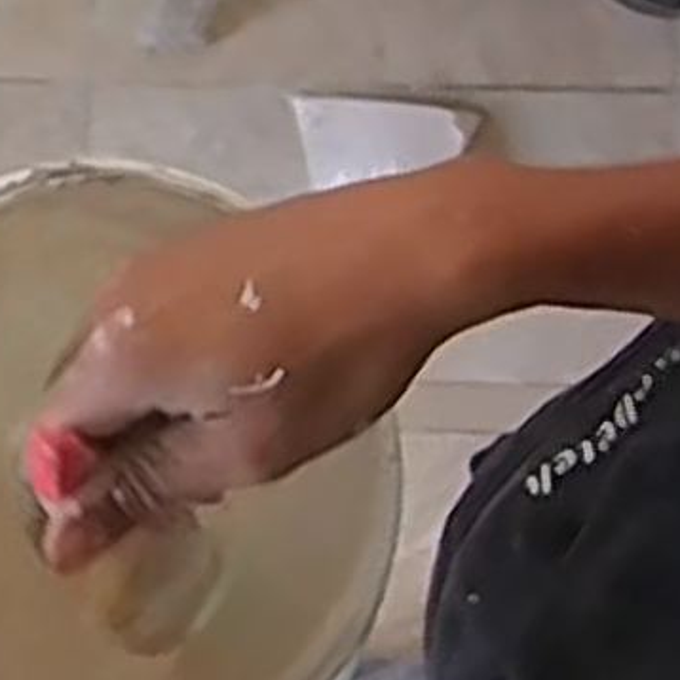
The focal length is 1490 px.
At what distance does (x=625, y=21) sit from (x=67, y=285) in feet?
3.201

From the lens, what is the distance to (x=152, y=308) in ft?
1.239

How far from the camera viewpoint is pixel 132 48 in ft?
4.703

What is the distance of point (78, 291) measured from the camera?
589mm

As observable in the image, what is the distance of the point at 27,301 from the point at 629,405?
23.5cm

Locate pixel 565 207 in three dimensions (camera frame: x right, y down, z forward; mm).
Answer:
(59, -34, 384)

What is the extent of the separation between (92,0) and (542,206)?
1.153 m

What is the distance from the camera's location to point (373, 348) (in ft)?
1.241

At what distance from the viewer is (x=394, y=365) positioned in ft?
1.255

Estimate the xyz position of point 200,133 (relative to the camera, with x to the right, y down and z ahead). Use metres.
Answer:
(-0.134, -0.198, 1.416)

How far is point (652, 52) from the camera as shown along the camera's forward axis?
1.409 m

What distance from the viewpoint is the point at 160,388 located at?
0.379m

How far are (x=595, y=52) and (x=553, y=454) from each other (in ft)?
3.060

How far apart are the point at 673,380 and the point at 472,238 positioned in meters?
0.194

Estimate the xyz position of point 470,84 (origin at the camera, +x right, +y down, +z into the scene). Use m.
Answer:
(0.126, -0.246, 1.418)

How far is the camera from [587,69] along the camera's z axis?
142.4cm

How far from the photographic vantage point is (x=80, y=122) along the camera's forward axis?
1.411 metres
